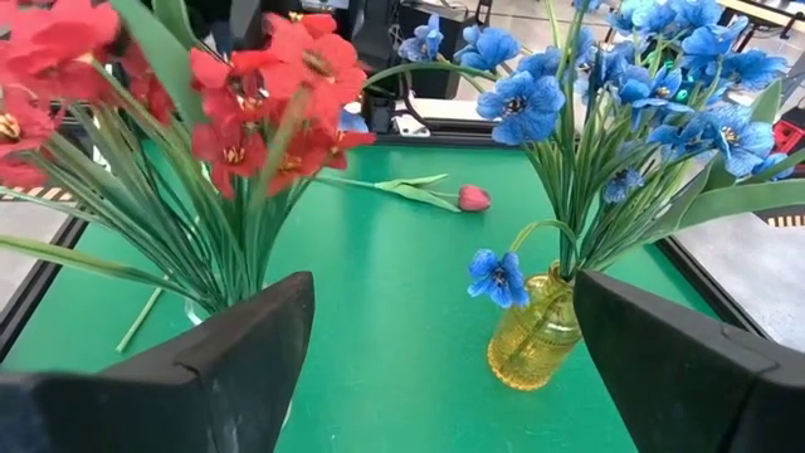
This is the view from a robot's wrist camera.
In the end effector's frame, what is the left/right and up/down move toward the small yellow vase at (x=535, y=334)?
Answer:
Approximately 0.094 meters to the right and 0.136 meters down.
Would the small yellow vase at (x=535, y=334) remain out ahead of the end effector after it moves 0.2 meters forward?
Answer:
No
